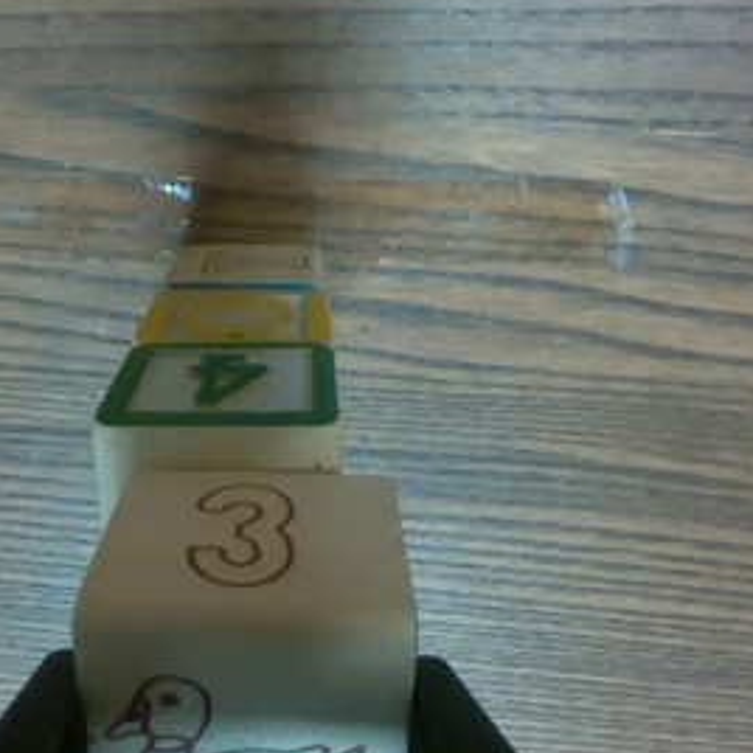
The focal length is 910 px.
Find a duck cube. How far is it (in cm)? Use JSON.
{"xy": [243, 627], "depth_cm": 7.6}
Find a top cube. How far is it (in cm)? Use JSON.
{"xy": [217, 265], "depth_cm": 16.9}
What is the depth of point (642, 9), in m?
0.172
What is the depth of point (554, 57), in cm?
17.5
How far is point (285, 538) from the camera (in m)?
0.088
